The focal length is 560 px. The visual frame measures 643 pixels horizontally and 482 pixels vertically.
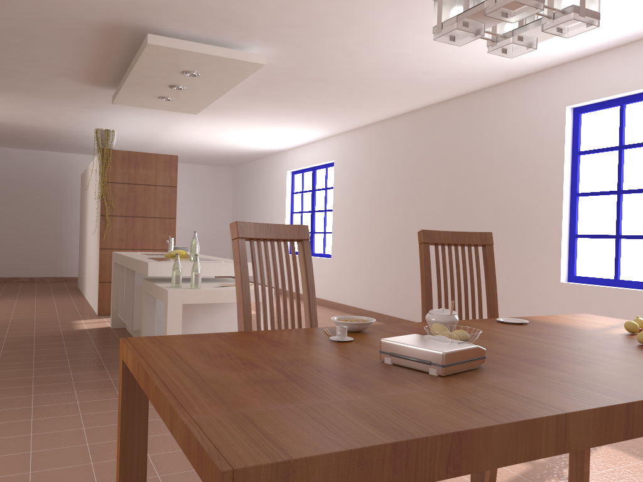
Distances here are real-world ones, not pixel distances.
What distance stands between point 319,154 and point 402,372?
7.52 metres

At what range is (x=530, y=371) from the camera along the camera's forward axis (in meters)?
1.21

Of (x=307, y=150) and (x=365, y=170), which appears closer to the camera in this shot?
(x=365, y=170)

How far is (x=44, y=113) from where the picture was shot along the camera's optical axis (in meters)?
7.16

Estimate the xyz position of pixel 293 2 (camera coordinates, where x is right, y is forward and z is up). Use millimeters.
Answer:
(-177, 3518, 1509)

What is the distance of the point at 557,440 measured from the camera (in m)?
0.91

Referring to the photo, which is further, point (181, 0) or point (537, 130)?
point (537, 130)

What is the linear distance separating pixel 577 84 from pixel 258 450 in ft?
14.9

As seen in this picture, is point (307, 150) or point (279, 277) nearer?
point (307, 150)

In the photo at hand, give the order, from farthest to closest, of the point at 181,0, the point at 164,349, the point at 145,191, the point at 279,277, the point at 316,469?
the point at 279,277 > the point at 145,191 > the point at 181,0 > the point at 164,349 > the point at 316,469

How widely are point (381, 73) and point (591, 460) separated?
139 inches

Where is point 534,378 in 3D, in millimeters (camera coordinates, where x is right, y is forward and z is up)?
(441, 1153, -284)

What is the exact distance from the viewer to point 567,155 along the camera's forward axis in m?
4.55

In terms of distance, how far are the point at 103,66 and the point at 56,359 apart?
8.50 feet

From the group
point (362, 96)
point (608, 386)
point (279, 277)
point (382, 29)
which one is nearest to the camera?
point (608, 386)

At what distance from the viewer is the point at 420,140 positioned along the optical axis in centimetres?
626

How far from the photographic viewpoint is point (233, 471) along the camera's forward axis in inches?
26.0

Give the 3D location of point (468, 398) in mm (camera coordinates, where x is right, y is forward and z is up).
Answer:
(261, 991, -280)

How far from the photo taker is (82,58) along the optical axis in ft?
15.7

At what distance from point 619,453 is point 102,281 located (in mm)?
5710

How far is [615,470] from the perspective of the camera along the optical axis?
8.28 ft

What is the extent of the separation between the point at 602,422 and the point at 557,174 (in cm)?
401

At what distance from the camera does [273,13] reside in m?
3.71
